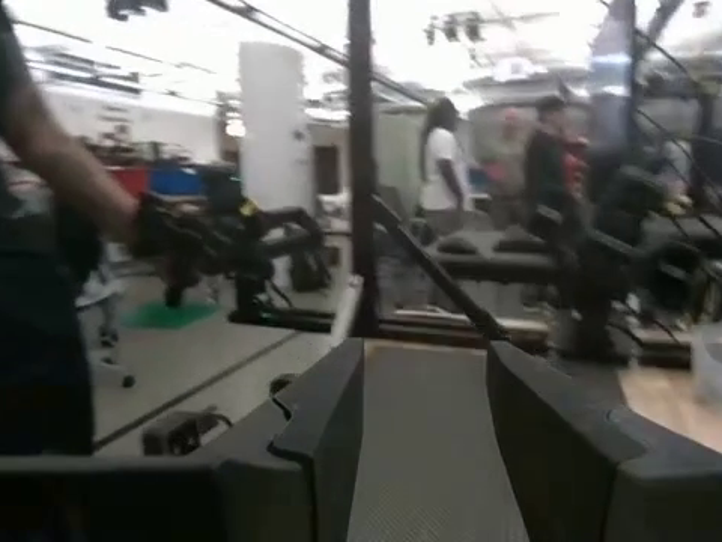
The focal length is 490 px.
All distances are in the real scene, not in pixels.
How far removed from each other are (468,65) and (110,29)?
2881mm

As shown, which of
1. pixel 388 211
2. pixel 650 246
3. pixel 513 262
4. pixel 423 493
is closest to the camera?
pixel 423 493

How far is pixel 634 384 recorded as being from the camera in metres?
0.615

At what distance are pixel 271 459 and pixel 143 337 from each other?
3.694 m

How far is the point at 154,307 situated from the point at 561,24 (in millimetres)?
3985

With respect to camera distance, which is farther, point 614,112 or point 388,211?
point 614,112

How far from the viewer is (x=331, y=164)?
4235 mm

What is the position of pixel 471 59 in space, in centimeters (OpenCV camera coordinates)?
(95.1, -181.0, 414.7)

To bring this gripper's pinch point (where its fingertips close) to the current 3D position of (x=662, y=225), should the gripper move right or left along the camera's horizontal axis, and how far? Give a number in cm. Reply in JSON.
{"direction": "right", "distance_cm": 33.8}

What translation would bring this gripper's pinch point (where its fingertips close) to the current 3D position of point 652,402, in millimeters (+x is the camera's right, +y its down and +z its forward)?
(332, 137, 455)

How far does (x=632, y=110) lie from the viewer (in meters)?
0.900

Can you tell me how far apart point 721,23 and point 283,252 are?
4.099 meters

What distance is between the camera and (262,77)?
3555 mm

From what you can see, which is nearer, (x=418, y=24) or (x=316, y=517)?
(x=316, y=517)

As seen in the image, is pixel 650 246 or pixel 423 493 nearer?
pixel 423 493

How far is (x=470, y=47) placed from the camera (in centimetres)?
412.1

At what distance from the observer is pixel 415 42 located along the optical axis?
4.156m

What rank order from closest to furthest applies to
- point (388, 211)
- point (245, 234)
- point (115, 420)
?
1. point (388, 211)
2. point (245, 234)
3. point (115, 420)

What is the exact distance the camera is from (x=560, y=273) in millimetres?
716

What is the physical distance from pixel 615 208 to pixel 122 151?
420.2cm

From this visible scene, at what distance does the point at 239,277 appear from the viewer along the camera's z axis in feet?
2.987

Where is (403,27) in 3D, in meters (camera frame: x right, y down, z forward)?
(0.367, -2.051, 4.110)

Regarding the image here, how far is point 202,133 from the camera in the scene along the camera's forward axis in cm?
428.4

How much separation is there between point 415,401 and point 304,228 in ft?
1.653

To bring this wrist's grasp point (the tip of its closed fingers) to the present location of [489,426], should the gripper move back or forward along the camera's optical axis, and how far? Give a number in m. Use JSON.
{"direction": "forward", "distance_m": 0.418}

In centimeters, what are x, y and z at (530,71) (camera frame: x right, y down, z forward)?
(142.9, -167.9, 405.5)

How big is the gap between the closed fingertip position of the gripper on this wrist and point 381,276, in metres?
0.692
